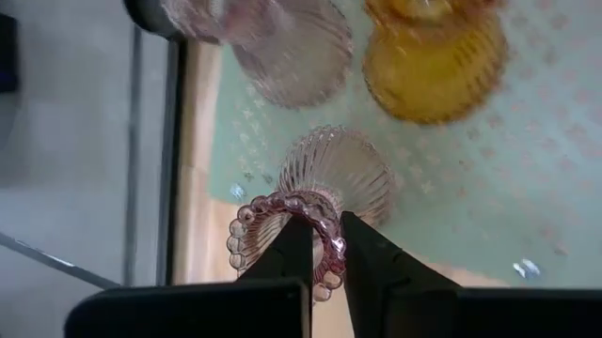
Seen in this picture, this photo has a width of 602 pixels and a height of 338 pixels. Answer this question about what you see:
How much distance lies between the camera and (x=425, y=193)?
0.18 m

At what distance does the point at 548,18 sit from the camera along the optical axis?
159mm

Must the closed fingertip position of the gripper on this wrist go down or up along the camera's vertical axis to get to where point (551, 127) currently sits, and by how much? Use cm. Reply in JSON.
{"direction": "up", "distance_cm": 4.3}

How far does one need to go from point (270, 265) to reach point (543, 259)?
0.563 feet

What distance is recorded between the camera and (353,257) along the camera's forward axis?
0.08 m

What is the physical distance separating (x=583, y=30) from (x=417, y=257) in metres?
0.15

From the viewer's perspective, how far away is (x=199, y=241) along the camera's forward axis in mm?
432

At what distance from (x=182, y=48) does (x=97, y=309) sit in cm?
45.2

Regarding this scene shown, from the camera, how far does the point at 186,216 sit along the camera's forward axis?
17.27 inches

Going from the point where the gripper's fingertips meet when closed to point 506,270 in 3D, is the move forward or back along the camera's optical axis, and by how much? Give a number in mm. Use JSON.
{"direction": "forward", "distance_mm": 64}

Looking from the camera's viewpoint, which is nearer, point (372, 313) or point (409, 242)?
point (372, 313)

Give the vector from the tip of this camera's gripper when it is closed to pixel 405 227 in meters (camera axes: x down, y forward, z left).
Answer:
(0.016, 0.080, -0.054)

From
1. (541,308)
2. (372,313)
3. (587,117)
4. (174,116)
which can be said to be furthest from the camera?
(174,116)

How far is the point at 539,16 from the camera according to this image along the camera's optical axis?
161 mm

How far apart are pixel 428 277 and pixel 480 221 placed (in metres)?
0.14

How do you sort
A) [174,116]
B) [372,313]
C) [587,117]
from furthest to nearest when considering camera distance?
[174,116]
[587,117]
[372,313]

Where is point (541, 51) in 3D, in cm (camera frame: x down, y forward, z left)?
(-6.4, 16.1, -12.7)

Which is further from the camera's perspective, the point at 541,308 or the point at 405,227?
the point at 405,227

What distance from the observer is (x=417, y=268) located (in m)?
0.07

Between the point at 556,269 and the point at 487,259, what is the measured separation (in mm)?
32

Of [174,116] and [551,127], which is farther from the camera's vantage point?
[174,116]

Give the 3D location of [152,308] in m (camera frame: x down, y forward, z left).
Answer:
(0.016, 0.036, 0.018)

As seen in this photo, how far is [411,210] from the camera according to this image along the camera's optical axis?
0.18m

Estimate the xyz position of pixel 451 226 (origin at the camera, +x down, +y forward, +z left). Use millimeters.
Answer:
(33, 181, -88)

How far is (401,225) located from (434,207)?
2.3 cm

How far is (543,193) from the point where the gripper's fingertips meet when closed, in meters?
0.13

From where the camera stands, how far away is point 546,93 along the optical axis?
0.16 m
